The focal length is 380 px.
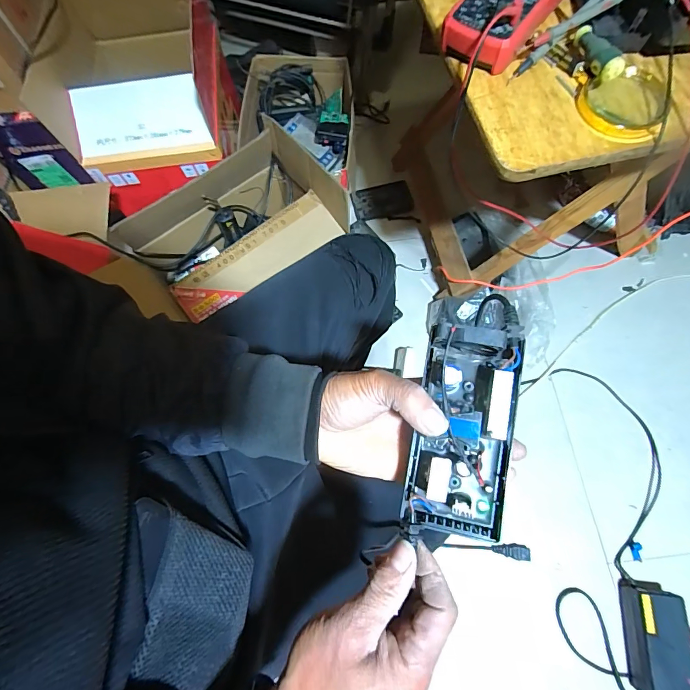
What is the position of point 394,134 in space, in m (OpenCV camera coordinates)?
(0.150, -0.635, 1.154)

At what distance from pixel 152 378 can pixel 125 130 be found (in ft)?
2.334

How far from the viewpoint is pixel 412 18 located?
1.244 metres

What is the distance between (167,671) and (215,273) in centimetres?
53.1

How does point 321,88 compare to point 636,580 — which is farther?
point 321,88

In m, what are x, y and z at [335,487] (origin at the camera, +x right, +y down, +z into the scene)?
(-0.012, 0.174, 0.467)

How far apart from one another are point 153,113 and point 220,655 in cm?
88.4

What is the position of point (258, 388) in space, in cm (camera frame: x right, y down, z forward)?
(-6.9, 3.4, 30.4)

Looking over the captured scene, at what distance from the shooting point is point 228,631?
0.306 meters

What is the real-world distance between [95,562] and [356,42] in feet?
3.857

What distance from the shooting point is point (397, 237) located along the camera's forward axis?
1008 mm

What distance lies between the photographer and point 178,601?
10.84 inches

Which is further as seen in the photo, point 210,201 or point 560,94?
point 210,201

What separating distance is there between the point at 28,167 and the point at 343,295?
83.0 centimetres

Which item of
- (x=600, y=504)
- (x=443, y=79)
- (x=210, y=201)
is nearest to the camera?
(x=210, y=201)

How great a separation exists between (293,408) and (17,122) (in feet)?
2.966

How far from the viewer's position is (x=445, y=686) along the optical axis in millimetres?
717

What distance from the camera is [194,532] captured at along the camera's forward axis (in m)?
0.295

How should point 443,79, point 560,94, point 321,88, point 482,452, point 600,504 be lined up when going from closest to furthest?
point 482,452
point 560,94
point 600,504
point 321,88
point 443,79

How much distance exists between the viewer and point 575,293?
91.0 centimetres

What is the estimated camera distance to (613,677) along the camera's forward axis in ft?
2.221

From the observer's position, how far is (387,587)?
0.253 meters

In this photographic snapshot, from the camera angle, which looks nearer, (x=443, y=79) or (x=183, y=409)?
(x=183, y=409)
